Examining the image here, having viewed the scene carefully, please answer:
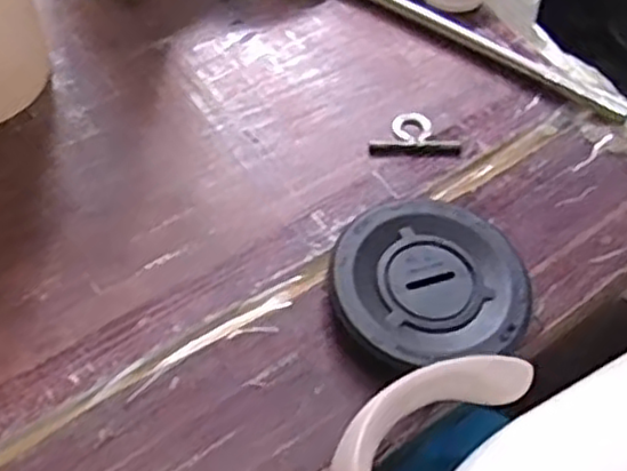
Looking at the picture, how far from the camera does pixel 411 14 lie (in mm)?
670

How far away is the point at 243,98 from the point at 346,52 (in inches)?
4.07

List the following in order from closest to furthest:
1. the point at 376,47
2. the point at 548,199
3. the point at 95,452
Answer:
the point at 95,452
the point at 548,199
the point at 376,47

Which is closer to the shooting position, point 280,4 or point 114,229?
point 114,229

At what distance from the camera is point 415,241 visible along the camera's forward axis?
521 mm

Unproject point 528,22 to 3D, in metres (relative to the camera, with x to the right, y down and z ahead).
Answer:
(0.195, -0.194, 0.712)

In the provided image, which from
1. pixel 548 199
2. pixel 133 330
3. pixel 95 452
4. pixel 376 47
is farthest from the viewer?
pixel 376 47

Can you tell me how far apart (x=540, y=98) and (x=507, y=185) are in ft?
0.306

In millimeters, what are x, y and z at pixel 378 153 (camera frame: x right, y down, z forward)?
(49, -62, 591)

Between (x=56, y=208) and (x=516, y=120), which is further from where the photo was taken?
(x=516, y=120)

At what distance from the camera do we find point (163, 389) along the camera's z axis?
47.3cm

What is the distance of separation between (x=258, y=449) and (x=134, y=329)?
0.110 metres

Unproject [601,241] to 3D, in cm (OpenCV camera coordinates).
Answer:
(21.0, 0.5, 57.2)

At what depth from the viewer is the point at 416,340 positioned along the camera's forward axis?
1.579 feet

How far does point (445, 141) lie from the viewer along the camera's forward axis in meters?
0.600

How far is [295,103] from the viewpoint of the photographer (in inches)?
24.01

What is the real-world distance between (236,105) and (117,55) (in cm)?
11.2

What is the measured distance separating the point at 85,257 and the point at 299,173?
16.3 centimetres

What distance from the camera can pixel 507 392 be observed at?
40.5 cm

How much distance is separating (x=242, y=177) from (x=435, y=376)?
0.239m

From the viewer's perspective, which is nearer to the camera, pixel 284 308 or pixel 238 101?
pixel 284 308

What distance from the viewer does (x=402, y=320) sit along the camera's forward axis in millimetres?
489

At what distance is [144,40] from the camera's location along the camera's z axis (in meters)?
0.639
